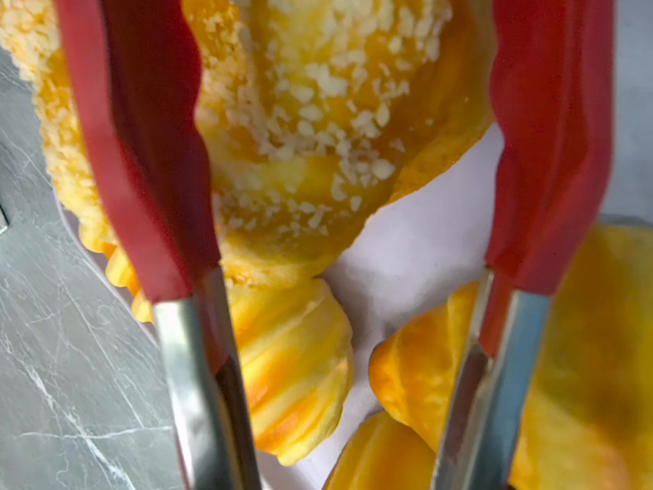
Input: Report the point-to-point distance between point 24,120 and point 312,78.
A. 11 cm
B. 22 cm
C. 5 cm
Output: B. 22 cm
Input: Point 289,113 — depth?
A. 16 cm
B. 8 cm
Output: B. 8 cm
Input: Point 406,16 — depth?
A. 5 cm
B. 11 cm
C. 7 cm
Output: C. 7 cm
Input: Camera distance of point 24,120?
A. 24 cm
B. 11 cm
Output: A. 24 cm
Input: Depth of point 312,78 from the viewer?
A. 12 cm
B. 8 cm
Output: B. 8 cm
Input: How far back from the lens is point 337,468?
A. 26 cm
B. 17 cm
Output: B. 17 cm
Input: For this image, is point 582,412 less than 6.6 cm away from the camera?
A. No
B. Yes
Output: A. No
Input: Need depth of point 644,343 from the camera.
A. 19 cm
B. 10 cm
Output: B. 10 cm
